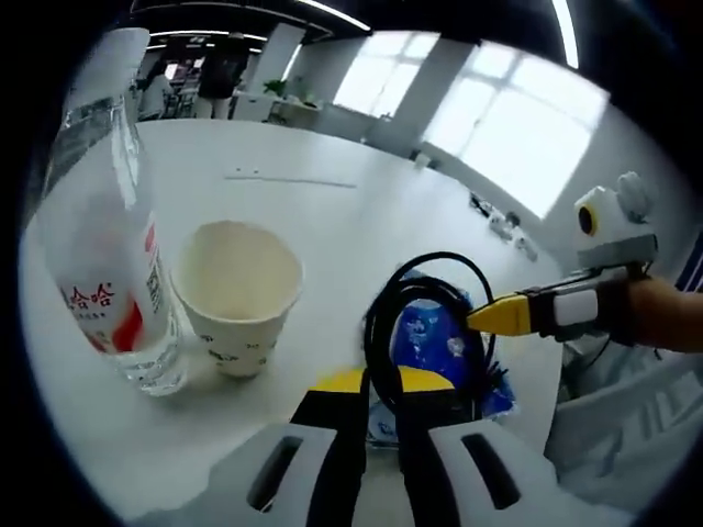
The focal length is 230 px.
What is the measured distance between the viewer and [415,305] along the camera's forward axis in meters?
0.232

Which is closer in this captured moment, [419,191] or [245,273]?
[245,273]

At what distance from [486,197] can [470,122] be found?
2.940ft

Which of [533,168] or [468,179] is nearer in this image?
[533,168]

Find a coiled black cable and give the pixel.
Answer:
(423, 288)

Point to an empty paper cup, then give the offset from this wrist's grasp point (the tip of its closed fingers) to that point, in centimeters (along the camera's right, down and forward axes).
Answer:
(235,288), offset (-8.8, -3.8, 0.8)

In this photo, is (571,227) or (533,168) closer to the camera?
(571,227)

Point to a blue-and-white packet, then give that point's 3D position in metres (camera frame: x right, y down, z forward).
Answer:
(439,334), at (0.062, 0.062, 0.210)

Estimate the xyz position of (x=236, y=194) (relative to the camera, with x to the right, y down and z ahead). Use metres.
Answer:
(-0.198, -0.107, 0.281)

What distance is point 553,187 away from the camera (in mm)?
1625

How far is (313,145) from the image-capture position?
67.5cm

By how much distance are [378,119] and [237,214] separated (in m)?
2.283

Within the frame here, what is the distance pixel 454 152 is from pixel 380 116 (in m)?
0.909

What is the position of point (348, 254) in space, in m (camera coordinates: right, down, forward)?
(-0.032, -0.019, 0.290)

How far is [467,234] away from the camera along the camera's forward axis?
605 mm

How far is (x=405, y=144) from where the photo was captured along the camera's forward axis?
216.2 cm

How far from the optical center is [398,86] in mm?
2546

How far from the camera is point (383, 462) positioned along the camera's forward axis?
0.391 feet

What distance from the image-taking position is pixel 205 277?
109mm

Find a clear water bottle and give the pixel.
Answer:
(104, 240)

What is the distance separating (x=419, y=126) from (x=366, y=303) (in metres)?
2.954
